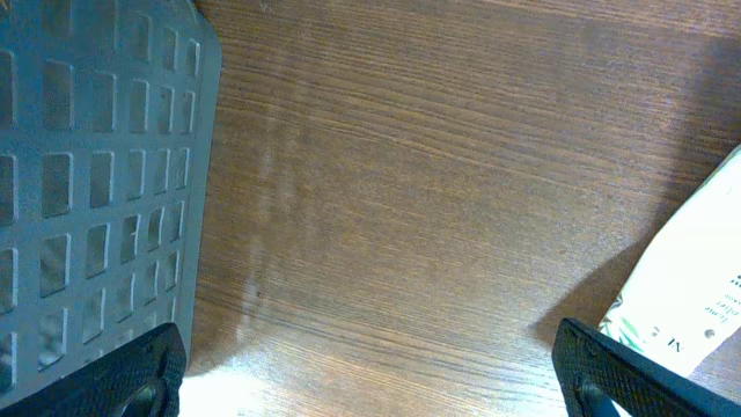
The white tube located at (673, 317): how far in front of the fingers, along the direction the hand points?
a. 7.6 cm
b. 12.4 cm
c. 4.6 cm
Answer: b. 12.4 cm
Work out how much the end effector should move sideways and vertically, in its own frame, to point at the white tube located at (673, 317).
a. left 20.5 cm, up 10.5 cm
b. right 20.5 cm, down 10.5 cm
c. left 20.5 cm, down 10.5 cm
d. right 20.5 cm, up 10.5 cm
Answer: b. right 20.5 cm, down 10.5 cm
